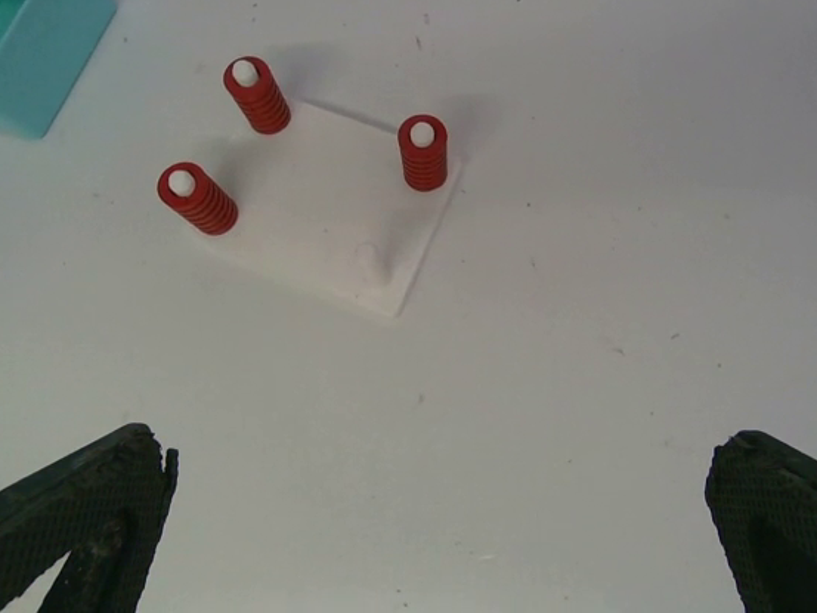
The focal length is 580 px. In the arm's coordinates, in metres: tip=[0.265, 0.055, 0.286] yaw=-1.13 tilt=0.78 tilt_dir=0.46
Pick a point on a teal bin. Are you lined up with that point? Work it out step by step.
Teal bin: at (36, 6)
Spot straight below the gripper: (445, 455)
Offset right in the picture ~ -0.269 m
Offset up in the picture ~ 0.286 m
Picture right, in the arm's axes = (cos(yaw), sin(yaw)) = (cos(-1.13), sin(-1.13)) = (0.427, -0.904)
Picture up, in the arm's axes = (-sin(yaw), cos(yaw)) = (0.904, 0.427)
Move = offset right * picture right + offset up * picture up = -0.269 * (0.427, -0.904) + 0.286 * (0.904, 0.427) = (0.144, 0.365) m
Target = tip + move = (0.265, 0.055) + (0.144, 0.365) = (0.409, 0.420) m
Distance to move = sqrt(0.144**2 + 0.365**2) = 0.392 m
Lined up (within 0.02 m)? 0.392 >= 0.02, so no
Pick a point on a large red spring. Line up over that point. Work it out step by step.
Large red spring: at (423, 133)
Spot straight below the gripper: (445, 455)
Offset right in the picture ~ -0.010 m
Offset up in the picture ~ 0.185 m
Picture right, in the arm's axes = (cos(yaw), sin(yaw)) = (cos(-1.13), sin(-1.13)) = (0.427, -0.904)
Picture up, in the arm's axes = (-sin(yaw), cos(yaw)) = (0.904, 0.427)
Move = offset right * picture right + offset up * picture up = -0.010 * (0.427, -0.904) + 0.185 * (0.904, 0.427) = (0.163, 0.088) m
Target = tip + move = (0.265, 0.055) + (0.163, 0.088) = (0.428, 0.143) m
Distance to move = sqrt(0.163**2 + 0.088**2) = 0.185 m
Lined up already (within 0.02 m)? 0.185 >= 0.02, so no
